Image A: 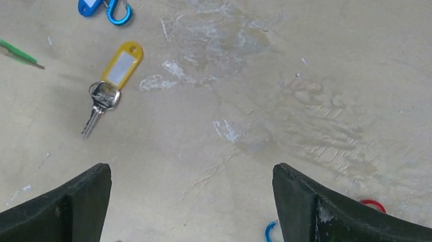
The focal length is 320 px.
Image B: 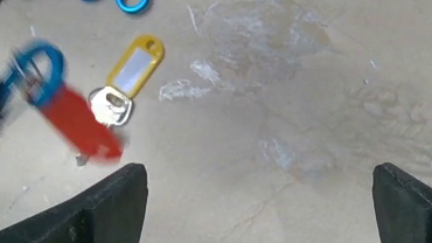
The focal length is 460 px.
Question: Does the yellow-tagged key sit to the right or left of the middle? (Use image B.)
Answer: left

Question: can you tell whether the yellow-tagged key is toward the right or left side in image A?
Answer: left

